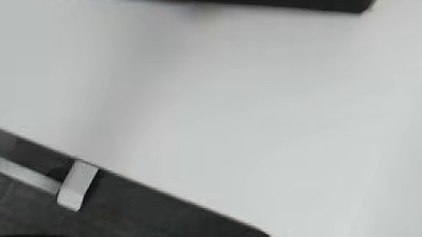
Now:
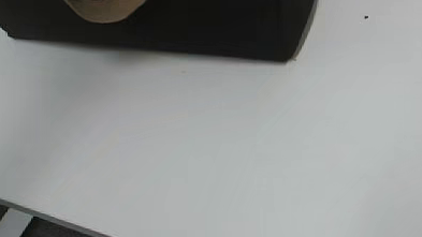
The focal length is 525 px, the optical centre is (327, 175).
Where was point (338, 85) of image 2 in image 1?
[419, 38]
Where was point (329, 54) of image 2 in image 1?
[409, 2]
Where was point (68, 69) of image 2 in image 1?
[144, 25]
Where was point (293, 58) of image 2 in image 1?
[369, 9]
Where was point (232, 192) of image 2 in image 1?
[311, 158]
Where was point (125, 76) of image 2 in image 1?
[199, 33]
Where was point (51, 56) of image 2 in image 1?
[126, 11]
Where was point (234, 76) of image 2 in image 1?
[309, 30]
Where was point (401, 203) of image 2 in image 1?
out of view
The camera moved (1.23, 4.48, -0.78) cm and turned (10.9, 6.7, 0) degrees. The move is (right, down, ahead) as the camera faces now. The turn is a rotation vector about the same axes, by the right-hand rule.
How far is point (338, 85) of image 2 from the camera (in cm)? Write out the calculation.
In image 1: (419, 38)
Lens distortion: small
With the camera's turn undone = (419, 38) rotated by (-10.9, -6.7, 0) degrees = (355, 142)
Disparity in y = 142 - 85 = 57 px
Pixels from centre = 142 - 175 = -33 px
Depth = (focal length × move down - pixels from centre × move ahead) / disparity = (525 × 4.48 - (-33) × (-0.78)) / 57 = (2352 - 25.74) / 57 = 2326.26 / 57 = 40.8 cm
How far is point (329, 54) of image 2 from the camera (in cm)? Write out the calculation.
In image 1: (409, 2)
Lens distortion: small
With the camera's turn undone = (409, 2) rotated by (-10.9, -6.7, 0) degrees = (345, 109)
Disparity in y = 109 - 54 = 55 px
Pixels from centre = 109 - 175 = -66 px
Depth = (focal length × move down - pixels from centre × move ahead) / disparity = (525 × 4.48 - (-66) × (-0.78)) / 55 = (2352 - 51.48) / 55 = 2300.52 / 55 = 41.8 cm
